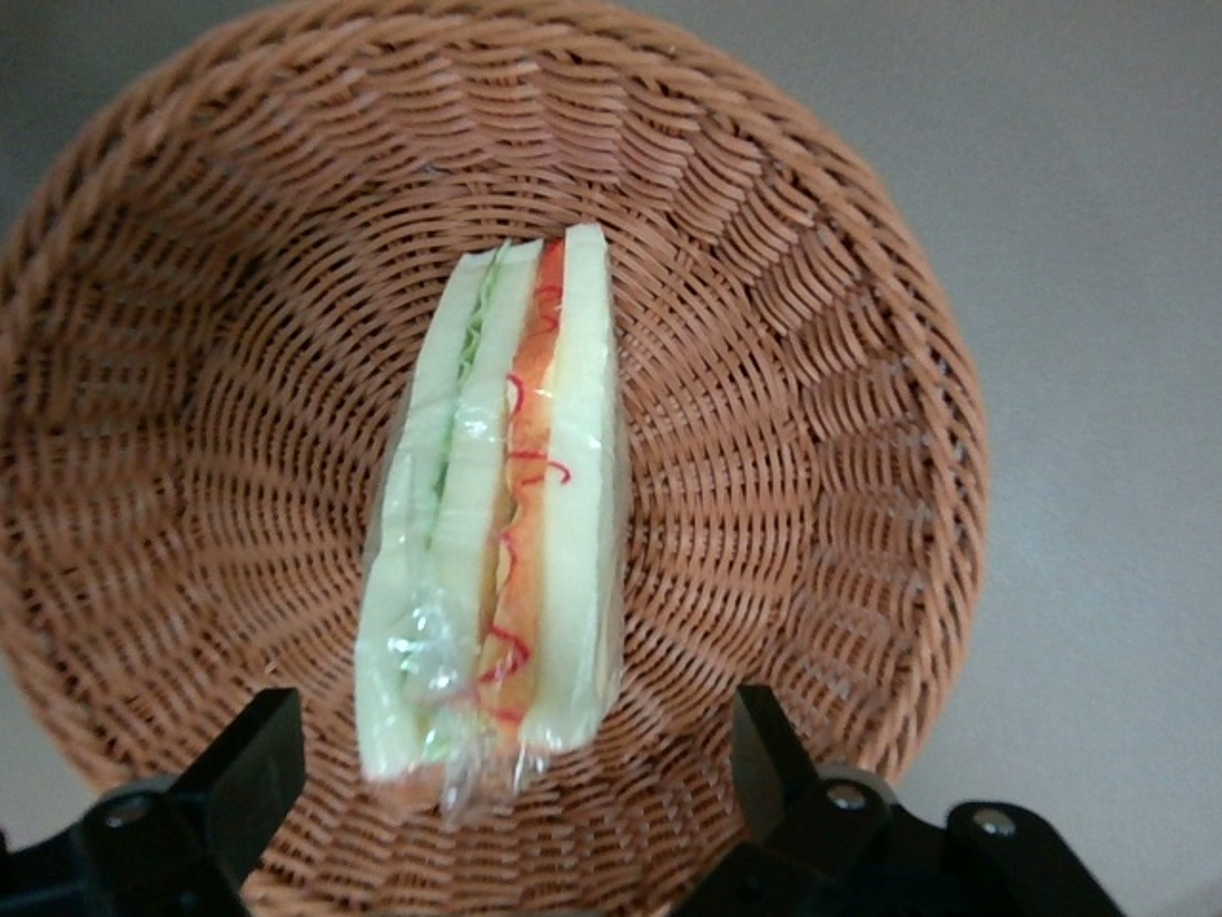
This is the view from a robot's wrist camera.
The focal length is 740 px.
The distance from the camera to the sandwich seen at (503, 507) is 6.2 in.
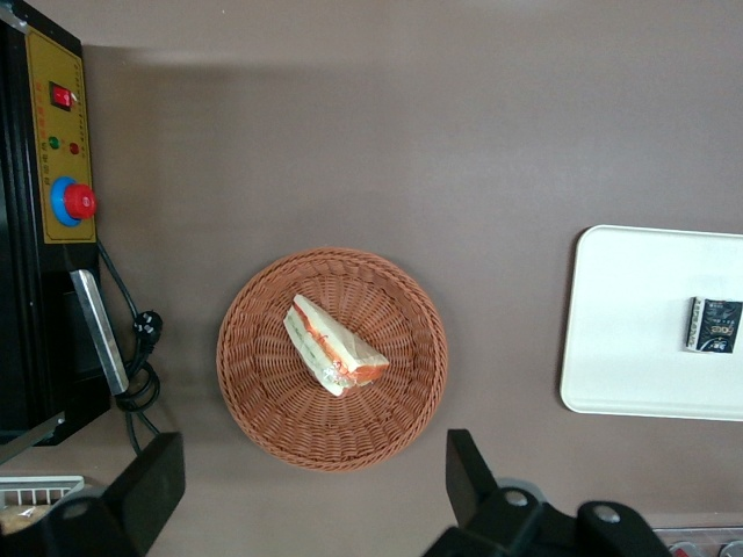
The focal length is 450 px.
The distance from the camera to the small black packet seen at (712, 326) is 24.3 in.
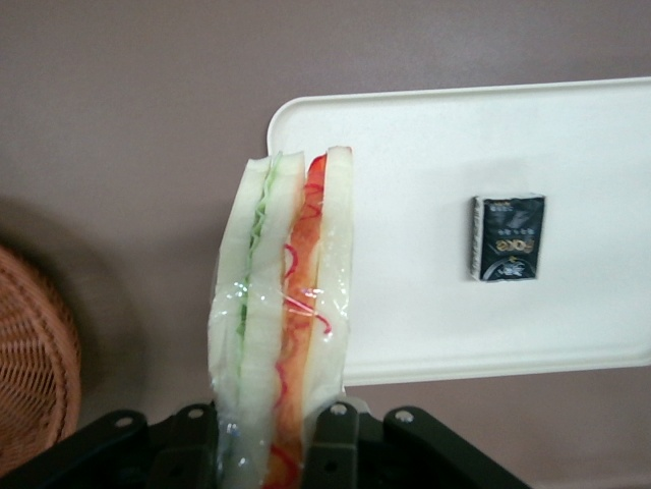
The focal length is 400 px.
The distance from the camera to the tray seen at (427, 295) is 15.0 in.
